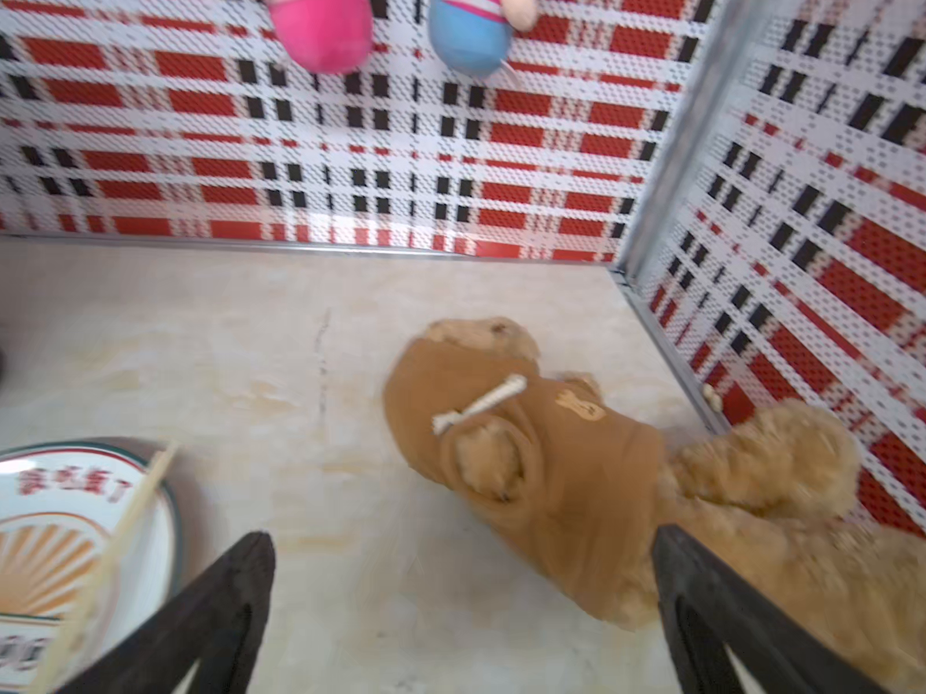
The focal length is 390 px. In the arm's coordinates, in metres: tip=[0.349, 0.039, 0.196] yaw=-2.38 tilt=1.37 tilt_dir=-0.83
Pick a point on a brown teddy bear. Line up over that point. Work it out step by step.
Brown teddy bear: pixel (561, 469)
Where the gripper would land: below the picture
Offset right in the picture: about 0.058 m
Offset up in the picture: about 0.075 m
Picture right, in the arm's axes = (cos(yaw), sin(yaw)) = (cos(-2.38), sin(-2.38)) = (-0.724, -0.690)
Picture up, in the arm's axes = (-sin(yaw), cos(yaw)) = (0.690, -0.724)
Move = offset right * picture right + offset up * picture up = 0.058 * (-0.724, -0.690) + 0.075 * (0.690, -0.724) = (0.010, -0.094) m
Goal = tip + move = (0.349, 0.039) + (0.010, -0.094) = (0.359, -0.055) m
Length of the move = sqrt(0.010^2 + (-0.094)^2) = 0.095 m
Lined up before moving (within 0.02 m)? 0.095 >= 0.02, so no
